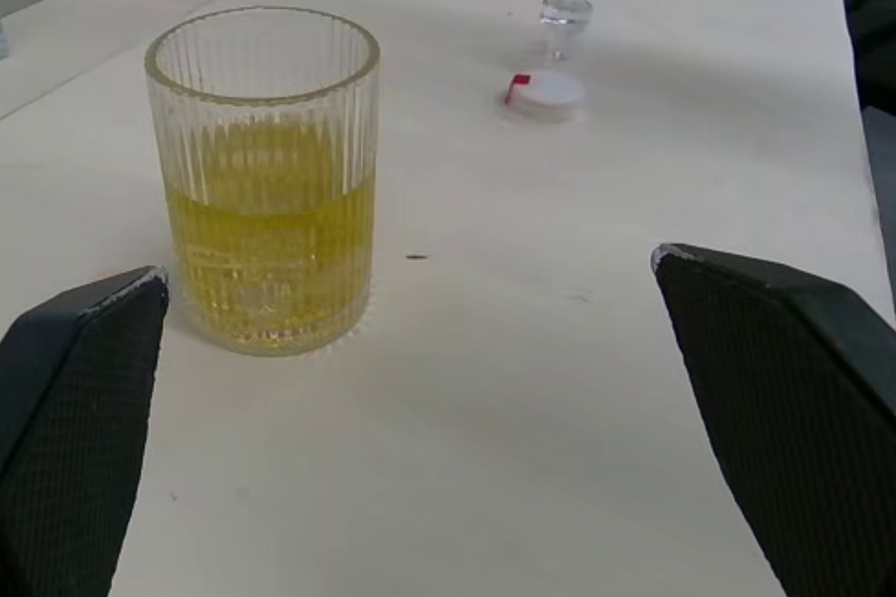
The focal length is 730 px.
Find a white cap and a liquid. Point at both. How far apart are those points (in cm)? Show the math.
White cap: pixel (548, 94), depth ~ 37.7 cm
Liquid: pixel (270, 240), depth ~ 21.8 cm
Offset in the image plane ~ 14.6 cm
Depth offset = 37.7 - 21.8 = 15.9 cm
Distance = sqrt(offset in the image plane**2 + depth offset**2) = sqrt(14.6**2 + 15.9**2) = 21.6 cm
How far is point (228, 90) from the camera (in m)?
0.24
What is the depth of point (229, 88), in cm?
23.8
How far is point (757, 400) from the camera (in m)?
0.08
